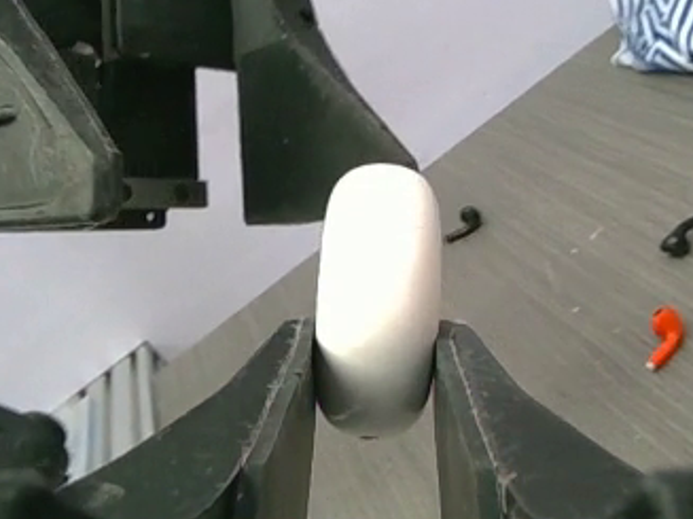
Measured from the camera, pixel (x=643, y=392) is 39.6 cm away.
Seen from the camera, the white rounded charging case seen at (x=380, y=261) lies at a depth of 13.0 cm.
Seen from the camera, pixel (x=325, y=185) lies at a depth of 22.8 cm.
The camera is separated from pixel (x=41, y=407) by 80.0 cm.
